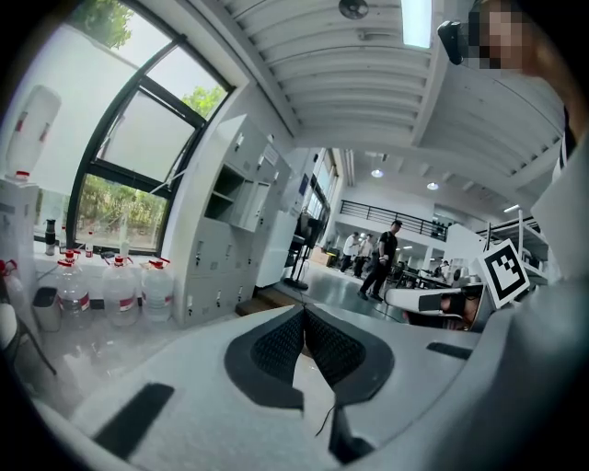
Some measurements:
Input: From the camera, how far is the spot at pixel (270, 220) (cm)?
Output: 159.5 cm
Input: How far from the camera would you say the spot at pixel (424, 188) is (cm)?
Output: 450.5 cm
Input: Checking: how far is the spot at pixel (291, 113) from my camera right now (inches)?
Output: 70.3 in
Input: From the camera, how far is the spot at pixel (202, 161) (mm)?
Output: 1001 mm
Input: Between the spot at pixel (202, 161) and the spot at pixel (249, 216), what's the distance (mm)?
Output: 686 mm
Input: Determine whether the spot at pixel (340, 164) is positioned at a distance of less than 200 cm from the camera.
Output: no
